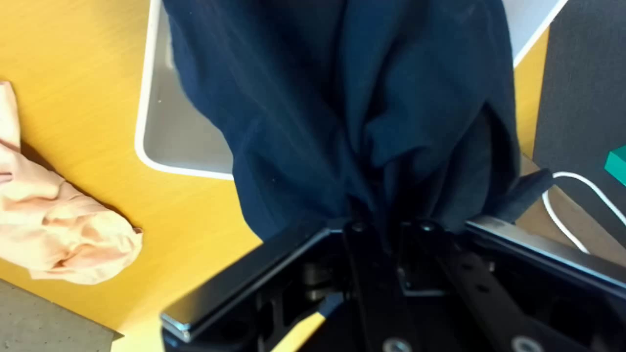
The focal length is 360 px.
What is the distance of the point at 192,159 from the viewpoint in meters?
0.31

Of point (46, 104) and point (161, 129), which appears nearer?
point (161, 129)

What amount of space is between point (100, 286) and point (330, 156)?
2.195 ft

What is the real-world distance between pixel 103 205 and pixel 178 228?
0.374ft

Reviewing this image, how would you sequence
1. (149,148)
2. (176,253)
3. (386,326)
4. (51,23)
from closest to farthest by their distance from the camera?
(386,326) < (149,148) < (51,23) < (176,253)

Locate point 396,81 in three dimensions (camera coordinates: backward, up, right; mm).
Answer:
(-138, 36, 32)

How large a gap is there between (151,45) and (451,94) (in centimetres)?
18.9

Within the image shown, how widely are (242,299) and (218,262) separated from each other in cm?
61.4

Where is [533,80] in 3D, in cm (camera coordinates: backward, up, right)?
(-53.5, 14.3, 32.8)

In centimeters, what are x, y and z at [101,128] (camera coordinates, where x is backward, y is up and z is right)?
(-43.9, 5.9, -25.8)

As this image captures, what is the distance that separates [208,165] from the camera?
1.036ft

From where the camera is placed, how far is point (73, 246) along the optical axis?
20.89 inches

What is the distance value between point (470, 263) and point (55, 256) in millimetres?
605

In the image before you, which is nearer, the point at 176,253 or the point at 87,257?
the point at 87,257

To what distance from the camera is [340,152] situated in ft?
0.47

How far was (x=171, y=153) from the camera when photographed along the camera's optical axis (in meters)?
0.31

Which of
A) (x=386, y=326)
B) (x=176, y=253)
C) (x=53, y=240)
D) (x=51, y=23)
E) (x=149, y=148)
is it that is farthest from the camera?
(x=176, y=253)

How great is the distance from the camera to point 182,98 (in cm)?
37.9

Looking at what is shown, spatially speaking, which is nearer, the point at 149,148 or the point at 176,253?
the point at 149,148

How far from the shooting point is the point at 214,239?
2.056 feet

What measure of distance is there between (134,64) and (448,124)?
37.5 cm

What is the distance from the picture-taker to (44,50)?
1.205 ft

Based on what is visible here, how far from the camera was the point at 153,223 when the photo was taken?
56.7cm
